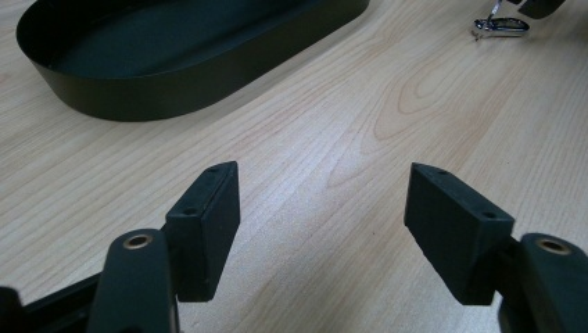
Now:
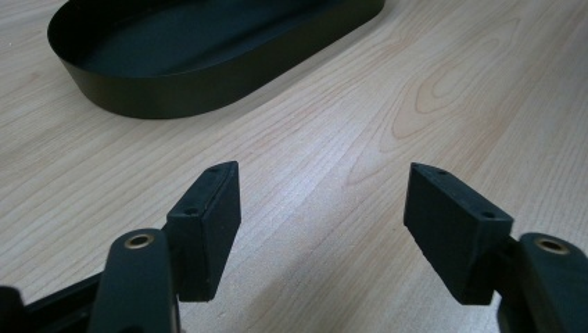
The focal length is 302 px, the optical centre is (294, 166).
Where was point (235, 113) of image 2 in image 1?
[214, 114]
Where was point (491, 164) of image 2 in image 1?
[472, 165]
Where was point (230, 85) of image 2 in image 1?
[209, 86]
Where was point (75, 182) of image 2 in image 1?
[46, 188]
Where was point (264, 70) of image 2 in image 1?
[244, 70]
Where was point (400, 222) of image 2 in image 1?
[380, 226]
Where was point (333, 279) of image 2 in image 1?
[311, 285]
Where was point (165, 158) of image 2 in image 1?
[141, 162]
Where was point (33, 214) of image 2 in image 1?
out of view
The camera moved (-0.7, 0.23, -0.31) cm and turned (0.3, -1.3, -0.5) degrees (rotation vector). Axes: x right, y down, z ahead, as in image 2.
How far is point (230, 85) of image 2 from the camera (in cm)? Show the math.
Match in image 1: (209, 86)
Lens distortion: small
With the camera's turn undone = (209, 86) rotated by (-0.3, 1.3, 0.5) degrees = (217, 87)
Shift in x = 217 − 230 = -13 px
Pixels from centre = 217 − 294 = -77 px
Depth = (focal length × move right − pixels from centre × move ahead) ÷ shift = (302 × (-0.7) − (-77) × (-0.31)) ÷ (-13) = (-211.4 − 23.87) ÷ (-13) = -235.27 ÷ (-13) = 18.1 cm
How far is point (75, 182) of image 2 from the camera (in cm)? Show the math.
Match in image 1: (46, 188)
Lens distortion: small
With the camera's turn undone = (46, 188) rotated by (-0.3, 1.3, 0.5) degrees = (57, 187)
Shift in x = 57 − 75 = -18 px
Pixels from centre = 57 − 294 = -237 px
Depth = (focal length × move right − pixels from centre × move ahead) ÷ shift = (302 × (-0.7) − (-237) × (-0.31)) ÷ (-18) = (-211.4 − 73.47) ÷ (-18) = -284.87 ÷ (-18) = 15.8 cm
